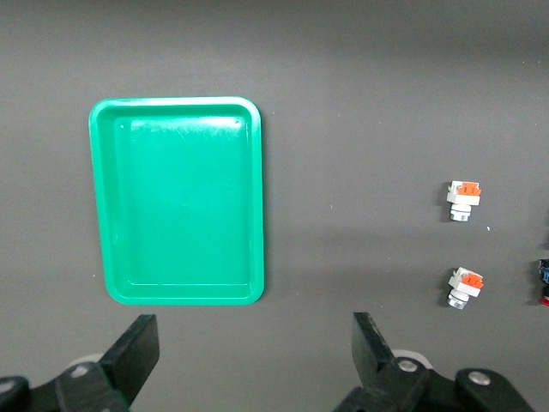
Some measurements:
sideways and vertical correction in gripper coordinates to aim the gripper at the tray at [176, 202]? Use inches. left 6.2in and up 1.6in
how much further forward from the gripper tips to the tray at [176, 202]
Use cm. 39.0cm
